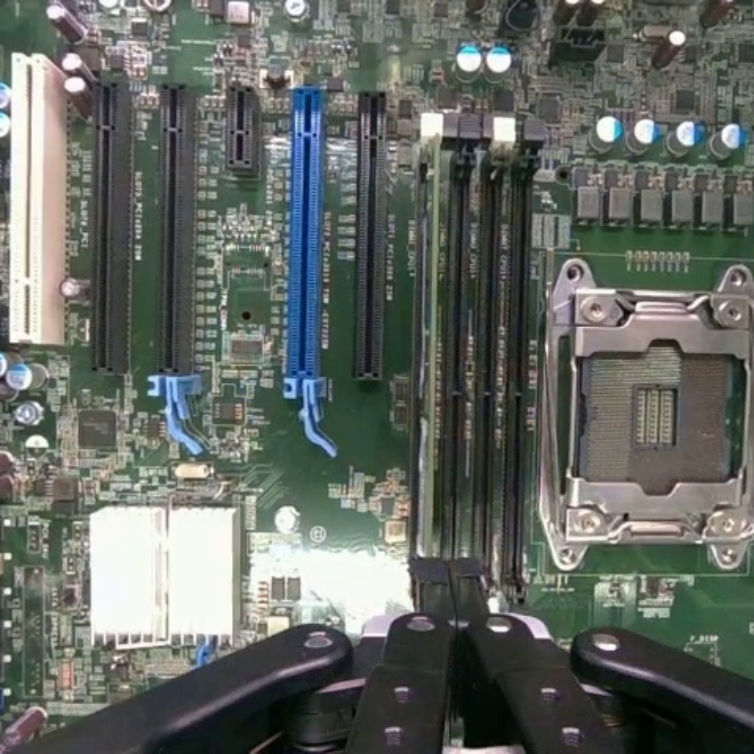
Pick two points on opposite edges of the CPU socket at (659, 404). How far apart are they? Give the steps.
Real size ≈ 8.4 cm
Edges: (659, 291), (659, 542)
Size in pixels = 542 − 291 = 251 px
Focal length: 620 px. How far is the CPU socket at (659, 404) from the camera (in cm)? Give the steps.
Depth = focal length × real size ÷ size in pixels = 620 × 8.4 ÷ 251 = 20.7 cm
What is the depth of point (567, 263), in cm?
20.6
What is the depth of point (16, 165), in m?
0.182
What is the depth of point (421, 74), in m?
0.203
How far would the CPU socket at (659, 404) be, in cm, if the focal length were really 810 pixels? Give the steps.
Depth = focal length × real size ÷ size in pixels = 810 × 8.4 ÷ 251 = 27.1 cm
